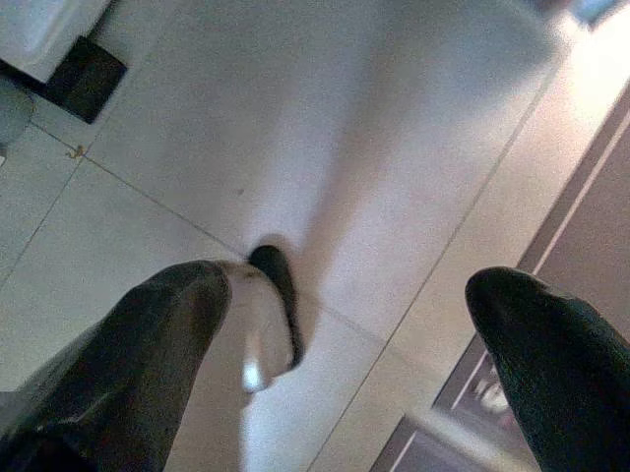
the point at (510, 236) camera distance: 64.2 centimetres
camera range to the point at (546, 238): 63.7 centimetres
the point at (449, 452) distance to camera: 64.1 centimetres
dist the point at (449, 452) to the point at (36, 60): 85.1 centimetres
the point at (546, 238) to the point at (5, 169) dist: 89.7 centimetres
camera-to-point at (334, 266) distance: 64.5 centimetres
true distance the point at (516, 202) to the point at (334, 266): 31.3 centimetres
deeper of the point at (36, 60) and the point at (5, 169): the point at (5, 169)
